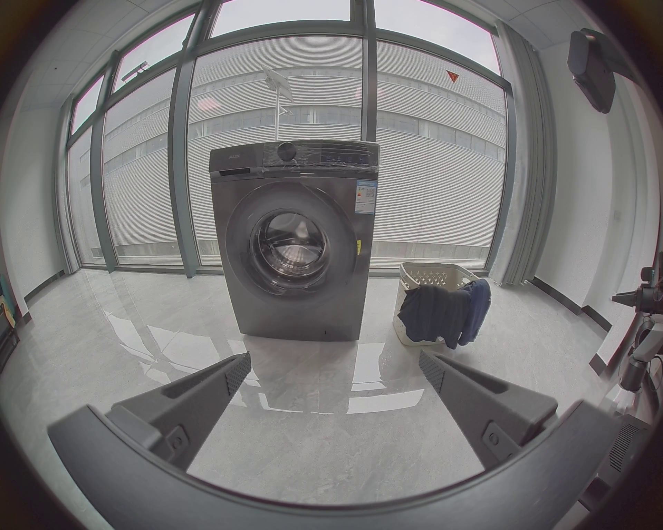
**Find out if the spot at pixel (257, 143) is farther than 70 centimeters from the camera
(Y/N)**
N

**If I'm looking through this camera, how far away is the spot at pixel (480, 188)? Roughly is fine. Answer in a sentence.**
The z-distance from the camera to the spot at pixel (480, 188) is 128 centimeters.

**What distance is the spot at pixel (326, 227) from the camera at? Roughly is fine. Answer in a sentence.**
The range from the camera to the spot at pixel (326, 227) is 61 centimeters.

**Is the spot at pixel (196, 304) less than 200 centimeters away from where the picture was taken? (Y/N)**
Y

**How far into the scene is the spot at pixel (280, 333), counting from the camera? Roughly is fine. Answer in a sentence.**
The spot at pixel (280, 333) has a depth from the camera of 80 centimeters.

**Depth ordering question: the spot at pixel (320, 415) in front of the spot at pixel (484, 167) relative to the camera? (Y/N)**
Y

